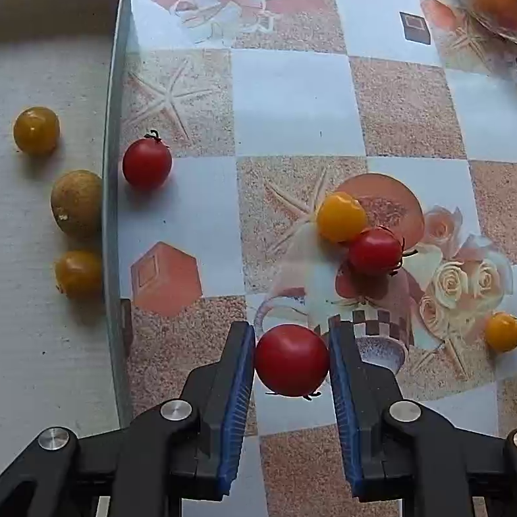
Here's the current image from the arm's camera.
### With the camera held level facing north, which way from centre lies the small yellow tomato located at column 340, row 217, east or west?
east

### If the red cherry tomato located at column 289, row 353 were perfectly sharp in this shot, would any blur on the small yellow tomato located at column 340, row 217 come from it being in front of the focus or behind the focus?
behind the focus

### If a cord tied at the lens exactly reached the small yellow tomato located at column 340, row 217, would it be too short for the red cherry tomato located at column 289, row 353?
no

